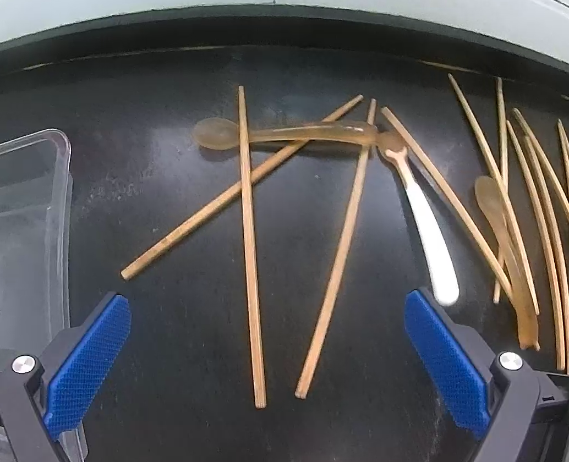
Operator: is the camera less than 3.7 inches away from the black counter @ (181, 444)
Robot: no
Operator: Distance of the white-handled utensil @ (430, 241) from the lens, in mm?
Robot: 236 millimeters
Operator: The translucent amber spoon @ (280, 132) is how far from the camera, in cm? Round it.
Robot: 26 centimeters
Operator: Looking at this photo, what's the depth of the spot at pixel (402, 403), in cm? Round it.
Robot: 21 centimeters
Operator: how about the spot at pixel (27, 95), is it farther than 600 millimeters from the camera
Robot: no
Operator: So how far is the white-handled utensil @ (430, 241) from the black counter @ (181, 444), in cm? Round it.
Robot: 23 centimeters
